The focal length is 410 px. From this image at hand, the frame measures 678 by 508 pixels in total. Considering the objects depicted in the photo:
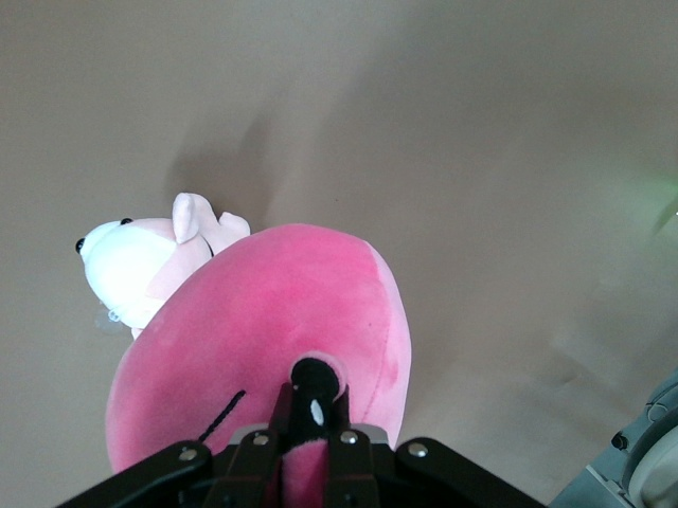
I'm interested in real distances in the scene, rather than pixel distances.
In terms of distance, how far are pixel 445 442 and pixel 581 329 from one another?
0.278 metres

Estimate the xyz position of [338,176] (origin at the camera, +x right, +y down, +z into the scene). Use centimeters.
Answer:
(-0.4, -9.7, 49.9)

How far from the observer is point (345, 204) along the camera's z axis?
512 millimetres

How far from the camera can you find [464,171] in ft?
1.681

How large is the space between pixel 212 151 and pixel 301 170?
0.344ft

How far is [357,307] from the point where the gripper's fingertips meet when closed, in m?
0.044

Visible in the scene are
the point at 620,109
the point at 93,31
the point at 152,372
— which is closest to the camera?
the point at 152,372

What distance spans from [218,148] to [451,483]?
0.450 m

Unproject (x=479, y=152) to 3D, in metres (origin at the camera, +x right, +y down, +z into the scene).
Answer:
(0.171, -0.127, 0.506)

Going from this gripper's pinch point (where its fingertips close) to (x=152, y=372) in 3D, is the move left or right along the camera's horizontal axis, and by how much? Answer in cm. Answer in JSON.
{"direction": "left", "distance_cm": 7.1}

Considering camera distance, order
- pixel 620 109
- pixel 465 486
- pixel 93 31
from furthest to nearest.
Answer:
pixel 620 109, pixel 93 31, pixel 465 486

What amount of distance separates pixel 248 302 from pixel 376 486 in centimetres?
10.6

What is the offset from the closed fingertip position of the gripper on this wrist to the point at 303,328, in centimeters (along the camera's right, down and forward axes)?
(-0.5, -3.0, 0.5)

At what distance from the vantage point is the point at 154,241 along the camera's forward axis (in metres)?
0.353

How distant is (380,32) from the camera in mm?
448

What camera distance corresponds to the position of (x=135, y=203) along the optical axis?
0.486 metres

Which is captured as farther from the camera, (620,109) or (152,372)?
(620,109)

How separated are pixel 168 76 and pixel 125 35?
0.055 metres

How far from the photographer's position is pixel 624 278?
0.591m

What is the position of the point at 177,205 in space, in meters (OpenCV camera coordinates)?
(-0.146, -0.044, 0.364)

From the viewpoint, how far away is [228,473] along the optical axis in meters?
0.097

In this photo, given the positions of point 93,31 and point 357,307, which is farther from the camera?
point 93,31

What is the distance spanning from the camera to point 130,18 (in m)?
0.420

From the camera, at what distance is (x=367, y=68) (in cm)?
45.9

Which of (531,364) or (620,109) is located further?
(531,364)

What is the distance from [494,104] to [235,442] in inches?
19.13

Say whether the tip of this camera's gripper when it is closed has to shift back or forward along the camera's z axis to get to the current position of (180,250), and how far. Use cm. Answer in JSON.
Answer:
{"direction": "forward", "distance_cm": 19.6}
